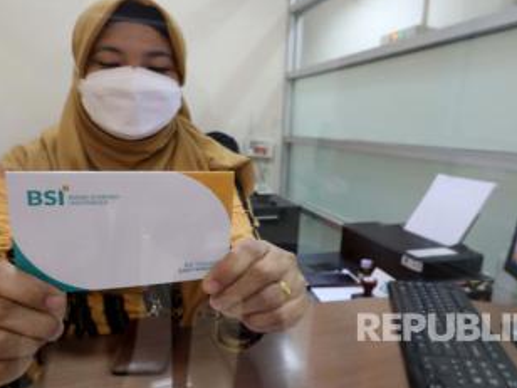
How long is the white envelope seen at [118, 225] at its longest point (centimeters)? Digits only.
20.2

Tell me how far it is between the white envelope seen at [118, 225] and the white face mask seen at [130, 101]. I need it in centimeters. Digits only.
33.2

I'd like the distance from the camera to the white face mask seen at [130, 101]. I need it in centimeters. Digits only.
68.1

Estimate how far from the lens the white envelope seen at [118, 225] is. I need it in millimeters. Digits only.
419

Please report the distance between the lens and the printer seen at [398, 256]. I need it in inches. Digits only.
37.3

